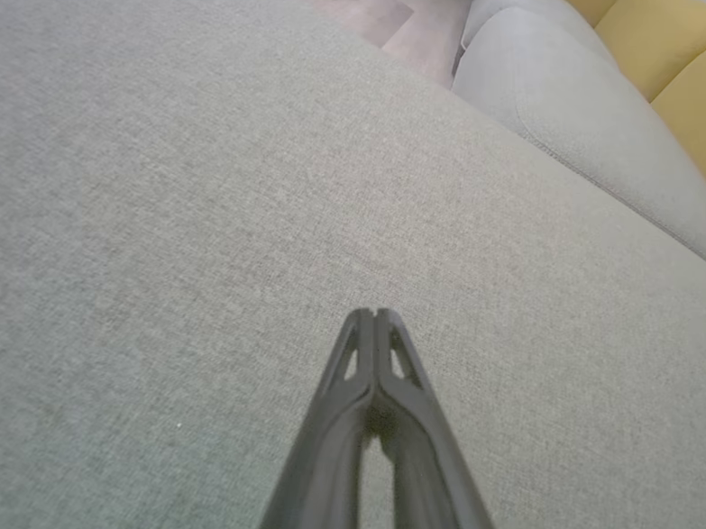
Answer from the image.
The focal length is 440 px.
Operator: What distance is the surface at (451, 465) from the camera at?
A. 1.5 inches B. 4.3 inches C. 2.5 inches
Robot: C
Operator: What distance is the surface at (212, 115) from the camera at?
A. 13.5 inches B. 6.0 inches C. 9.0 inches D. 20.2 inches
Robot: C
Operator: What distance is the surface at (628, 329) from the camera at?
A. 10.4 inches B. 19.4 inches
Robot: A
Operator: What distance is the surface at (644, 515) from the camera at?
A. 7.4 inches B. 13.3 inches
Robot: A
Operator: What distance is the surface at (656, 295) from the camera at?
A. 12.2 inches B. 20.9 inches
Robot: A
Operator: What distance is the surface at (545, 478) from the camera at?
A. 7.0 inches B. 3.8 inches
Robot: A
